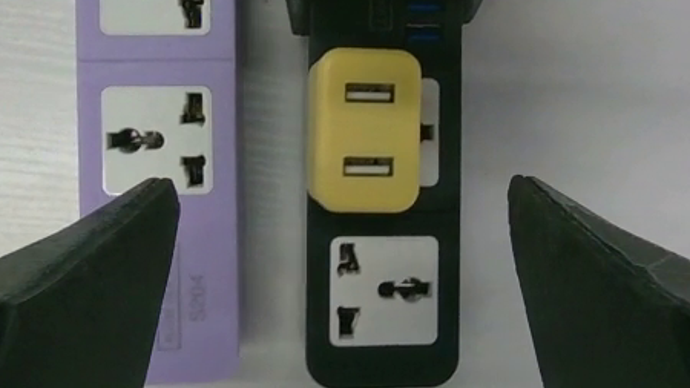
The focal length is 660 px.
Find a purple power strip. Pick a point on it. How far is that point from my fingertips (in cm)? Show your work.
Where the fingertips would meet: at (339, 189), depth ≈ 15.0 cm
Purple power strip: at (155, 52), depth ≈ 20.4 cm
Ahead = object depth - fingertip depth = 20.4 - 15.0 = 5.4 cm
Right of the fingertips ≈ -5.7 cm
Down from the fingertips ≈ -3.6 cm
Total distance = sqrt(ahead^2 + right^2 + down^2) = sqrt(5.4^2 + (-5.7)^2 + (-3.6)^2) = 8.6 cm
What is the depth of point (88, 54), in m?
0.202
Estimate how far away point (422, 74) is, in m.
0.207
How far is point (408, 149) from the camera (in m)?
0.191
